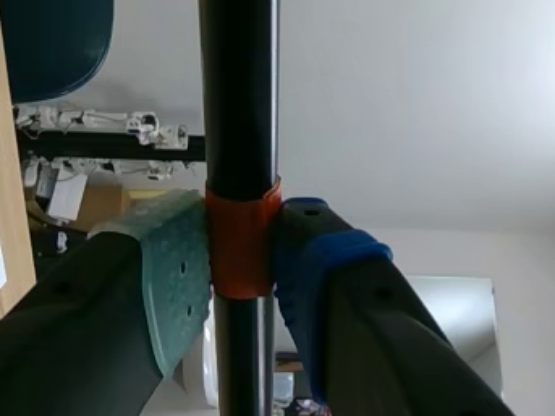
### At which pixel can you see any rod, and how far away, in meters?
[238, 57], 0.10 m

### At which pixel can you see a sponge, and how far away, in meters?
no sponge in view

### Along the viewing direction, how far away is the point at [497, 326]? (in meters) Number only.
2.61

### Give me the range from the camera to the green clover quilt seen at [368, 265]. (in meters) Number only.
no green clover quilt in view

